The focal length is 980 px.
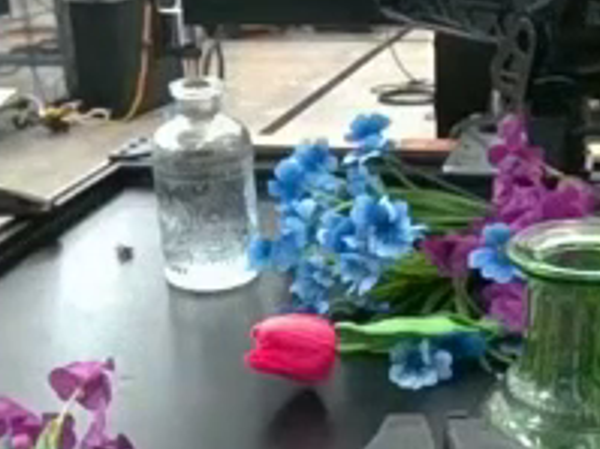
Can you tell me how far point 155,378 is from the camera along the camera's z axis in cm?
51.4

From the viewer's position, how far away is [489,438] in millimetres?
97

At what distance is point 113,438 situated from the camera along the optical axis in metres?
0.43

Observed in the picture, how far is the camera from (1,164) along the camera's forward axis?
12.846ft

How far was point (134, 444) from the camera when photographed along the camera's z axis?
0.45 m

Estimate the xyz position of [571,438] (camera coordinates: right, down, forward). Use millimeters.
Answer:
(85, 67, 297)

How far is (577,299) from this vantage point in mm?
284

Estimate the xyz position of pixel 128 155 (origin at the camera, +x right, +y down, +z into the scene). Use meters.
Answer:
(-0.149, -0.059, 0.870)

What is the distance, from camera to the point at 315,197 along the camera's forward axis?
0.67 meters

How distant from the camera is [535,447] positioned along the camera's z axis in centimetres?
30.1

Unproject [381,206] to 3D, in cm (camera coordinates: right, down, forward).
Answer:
(4.2, -0.9, 49.3)

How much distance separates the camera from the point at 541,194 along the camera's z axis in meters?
0.56
